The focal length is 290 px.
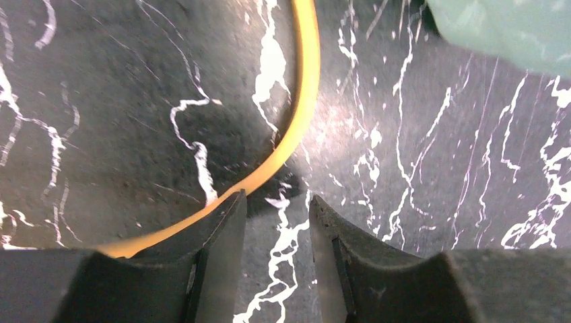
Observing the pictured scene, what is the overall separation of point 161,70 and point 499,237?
0.26 meters

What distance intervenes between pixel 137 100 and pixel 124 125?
0.01 metres

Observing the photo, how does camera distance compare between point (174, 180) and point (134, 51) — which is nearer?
point (134, 51)

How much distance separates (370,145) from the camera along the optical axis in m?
0.16

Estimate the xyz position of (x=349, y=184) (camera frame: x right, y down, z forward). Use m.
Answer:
(0.039, 0.011, 0.166)

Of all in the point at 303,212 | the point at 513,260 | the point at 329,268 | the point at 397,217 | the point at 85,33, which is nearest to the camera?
the point at 513,260

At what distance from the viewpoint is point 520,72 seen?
163 mm

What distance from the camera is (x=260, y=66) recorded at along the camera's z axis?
12.7 cm

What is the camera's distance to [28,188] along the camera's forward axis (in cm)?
12.4

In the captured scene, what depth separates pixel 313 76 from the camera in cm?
13.2

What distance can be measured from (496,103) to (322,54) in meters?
0.11

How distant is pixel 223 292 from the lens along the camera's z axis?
9.4cm

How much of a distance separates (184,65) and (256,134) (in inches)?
1.71

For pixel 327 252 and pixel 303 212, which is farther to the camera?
pixel 303 212

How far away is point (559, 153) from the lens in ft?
0.66

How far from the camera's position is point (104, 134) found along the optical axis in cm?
12.2

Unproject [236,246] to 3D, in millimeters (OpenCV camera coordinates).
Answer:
(-18, 34, 120)

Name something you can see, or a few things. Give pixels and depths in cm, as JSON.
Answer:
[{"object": "amber rubber tubing", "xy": [296, 128], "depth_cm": 14.1}]
